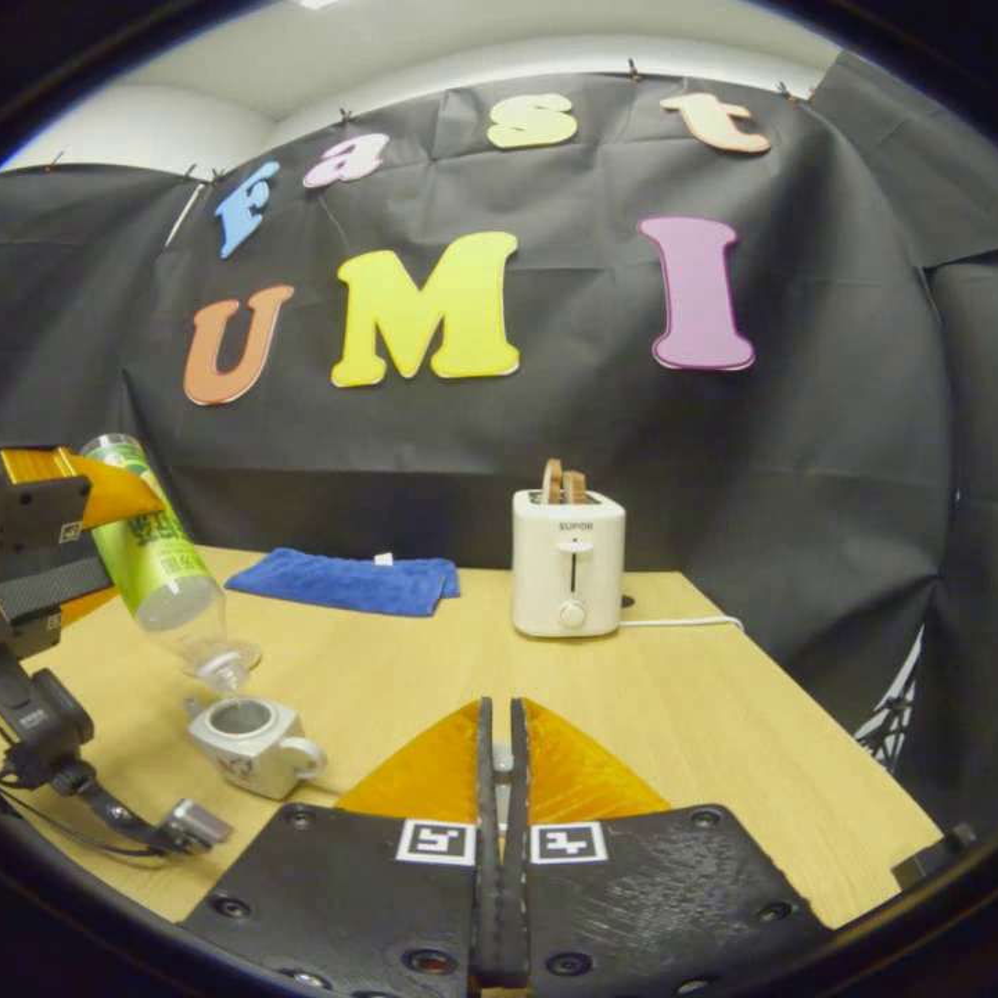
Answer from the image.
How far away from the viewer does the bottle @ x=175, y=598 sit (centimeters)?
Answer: 19.9 centimeters
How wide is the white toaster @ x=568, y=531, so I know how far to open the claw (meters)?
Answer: 0.123 meters
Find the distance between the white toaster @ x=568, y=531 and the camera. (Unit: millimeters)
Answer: 477 millimeters
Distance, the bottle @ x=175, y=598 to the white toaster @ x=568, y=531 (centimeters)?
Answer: 37.7 centimeters
